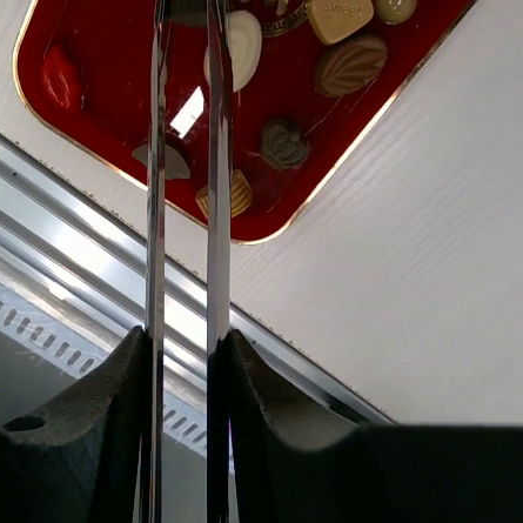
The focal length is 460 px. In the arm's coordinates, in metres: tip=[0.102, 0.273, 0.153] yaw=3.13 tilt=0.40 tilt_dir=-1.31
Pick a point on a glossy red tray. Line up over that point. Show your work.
Glossy red tray: at (106, 35)
Where the gripper would land: (214, 216)
Gap right in the image ≈ -0.059 m
Gap up in the image ≈ 0.087 m
Image right, in the arm's axes = (cos(yaw), sin(yaw)) = (cos(3.13), sin(3.13)) = (-1.000, 0.012)
Image up, in the arm's axes = (-sin(yaw), cos(yaw)) = (-0.012, -1.000)
Move = gap right × image right + gap up × image up = -0.059 × (-1.000, 0.012) + 0.087 × (-0.012, -1.000) = (0.058, -0.088) m
Goal = tip + move = (0.102, 0.273) + (0.058, -0.088) = (0.160, 0.185) m
Distance to move = √(0.058² + (-0.088)²) = 0.105 m
Lined up to begin with (within 0.02 m)? 0.105 ≥ 0.02, so no
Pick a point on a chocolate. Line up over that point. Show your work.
Chocolate: at (347, 69)
Where the gripper would land: (214, 216)
Gap right in the image ≈ 0.060 m
Gap up in the image ≈ 0.074 m
Image right, in the arm's axes = (cos(yaw), sin(yaw)) = (cos(3.13), sin(3.13)) = (-1.000, 0.012)
Image up, in the arm's axes = (-sin(yaw), cos(yaw)) = (-0.012, -1.000)
Move = gap right × image right + gap up × image up = 0.060 × (-1.000, 0.012) + 0.074 × (-0.012, -1.000) = (-0.061, -0.073) m
Goal = tip + move = (0.102, 0.273) + (-0.061, -0.073) = (0.041, 0.200) m
Distance to move = √((-0.061)² + (-0.073)²) = 0.095 m
Lined up to begin with (within 0.02 m)? 0.095 ≥ 0.02, so no
